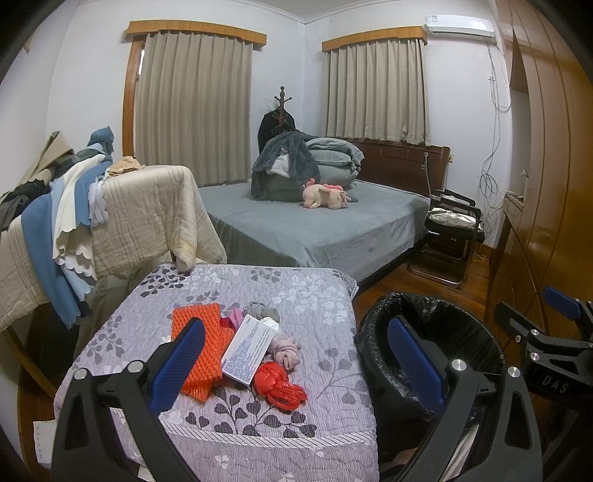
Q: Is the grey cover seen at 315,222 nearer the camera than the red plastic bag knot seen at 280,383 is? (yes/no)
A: No
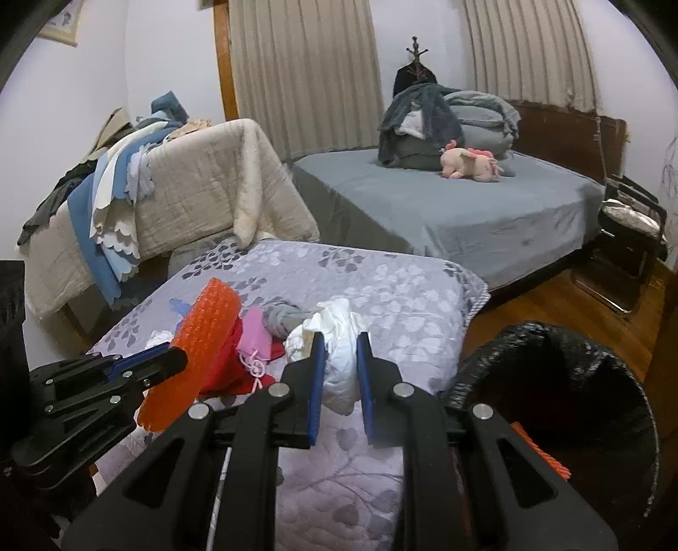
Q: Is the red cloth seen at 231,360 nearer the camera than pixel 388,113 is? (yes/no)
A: Yes
